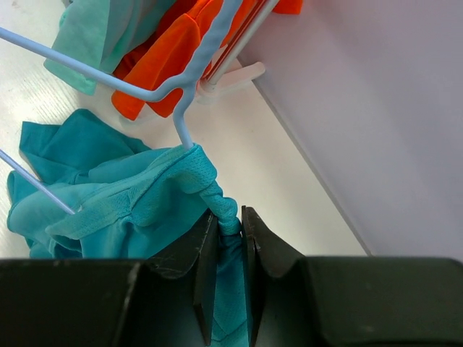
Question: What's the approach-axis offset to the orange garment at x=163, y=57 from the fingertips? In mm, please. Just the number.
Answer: 205

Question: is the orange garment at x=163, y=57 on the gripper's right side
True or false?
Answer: False.

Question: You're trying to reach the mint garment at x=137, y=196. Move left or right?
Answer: left

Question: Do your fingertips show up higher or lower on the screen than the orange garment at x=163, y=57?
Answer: Lower.

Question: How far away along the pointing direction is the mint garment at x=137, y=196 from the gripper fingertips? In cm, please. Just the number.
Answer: 0.6

